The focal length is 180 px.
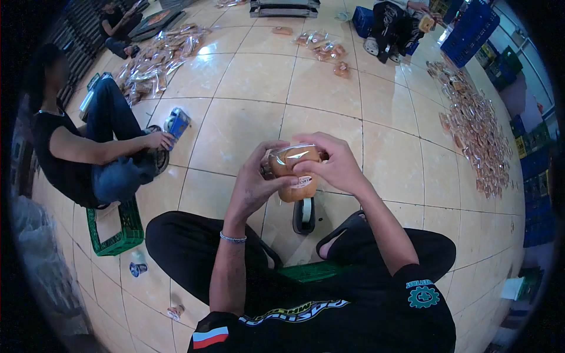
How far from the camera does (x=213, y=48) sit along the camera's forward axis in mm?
975

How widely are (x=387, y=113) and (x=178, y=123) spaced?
1114 millimetres

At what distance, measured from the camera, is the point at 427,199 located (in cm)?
77.0

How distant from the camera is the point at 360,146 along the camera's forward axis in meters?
0.818

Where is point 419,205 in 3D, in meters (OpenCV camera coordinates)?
(0.696, 0.168, 0.760)

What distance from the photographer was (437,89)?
1033mm

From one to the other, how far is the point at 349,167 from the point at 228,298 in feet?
1.070

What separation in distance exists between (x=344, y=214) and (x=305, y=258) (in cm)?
24.4

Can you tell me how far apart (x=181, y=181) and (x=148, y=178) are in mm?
172

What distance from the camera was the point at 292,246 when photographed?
2.248 feet

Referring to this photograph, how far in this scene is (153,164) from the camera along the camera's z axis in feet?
2.102

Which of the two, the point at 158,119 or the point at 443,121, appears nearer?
the point at 158,119

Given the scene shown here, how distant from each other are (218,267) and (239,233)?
0.079 m

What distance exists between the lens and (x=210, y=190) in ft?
2.322

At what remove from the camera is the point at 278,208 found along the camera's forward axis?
0.713 metres

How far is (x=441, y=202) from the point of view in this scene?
0.762 meters

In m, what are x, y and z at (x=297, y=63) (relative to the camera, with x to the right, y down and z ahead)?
(0.056, -0.656, 0.929)

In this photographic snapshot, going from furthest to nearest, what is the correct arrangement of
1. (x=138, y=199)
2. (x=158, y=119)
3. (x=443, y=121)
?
(x=443, y=121), (x=158, y=119), (x=138, y=199)

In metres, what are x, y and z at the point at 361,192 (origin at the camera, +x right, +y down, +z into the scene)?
(0.133, 0.033, 0.307)

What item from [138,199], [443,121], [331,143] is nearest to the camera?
[331,143]

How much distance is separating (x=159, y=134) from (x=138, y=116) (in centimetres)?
43.7

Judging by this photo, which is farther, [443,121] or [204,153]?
[443,121]
